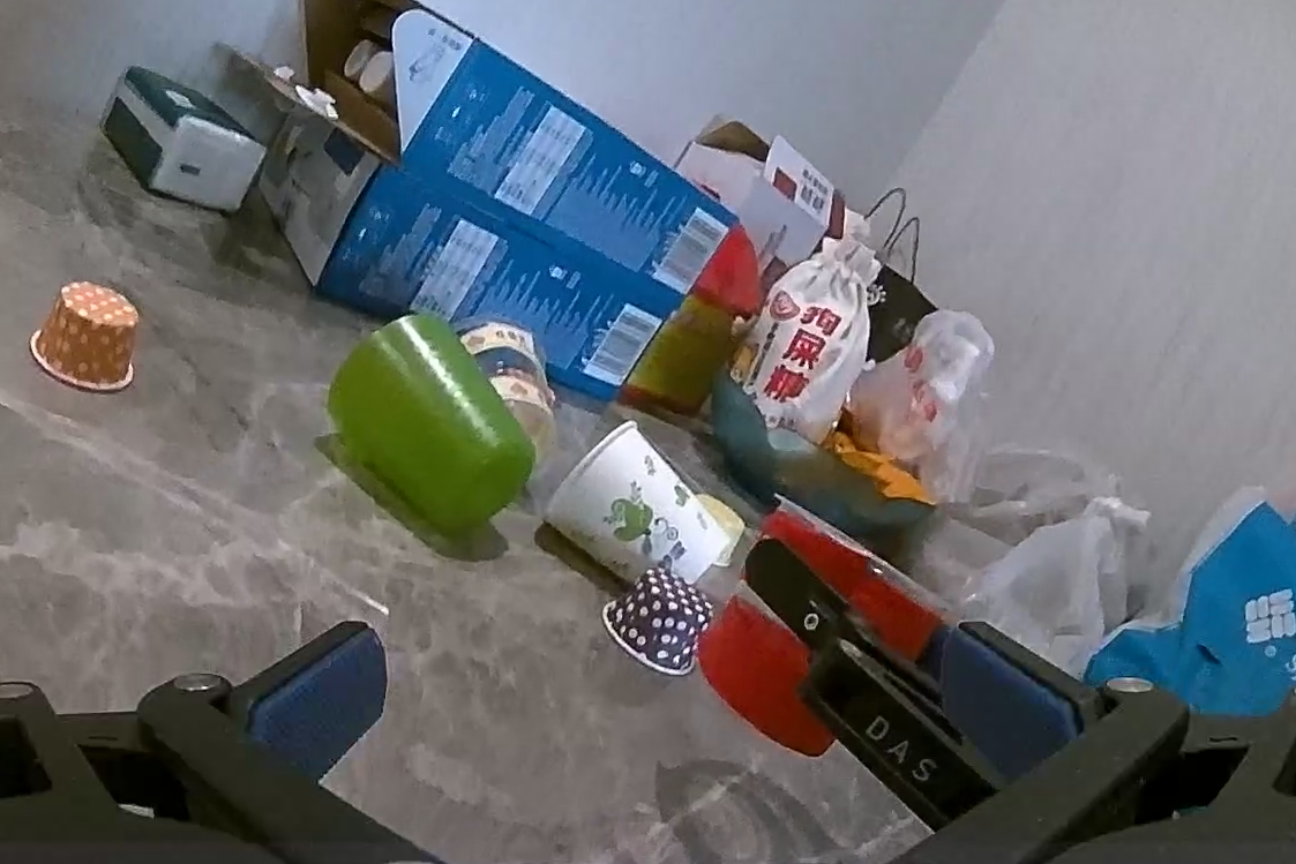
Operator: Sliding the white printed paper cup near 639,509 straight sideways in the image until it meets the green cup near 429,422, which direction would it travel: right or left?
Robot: Left
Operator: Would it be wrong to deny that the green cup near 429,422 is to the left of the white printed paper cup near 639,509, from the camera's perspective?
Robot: Yes
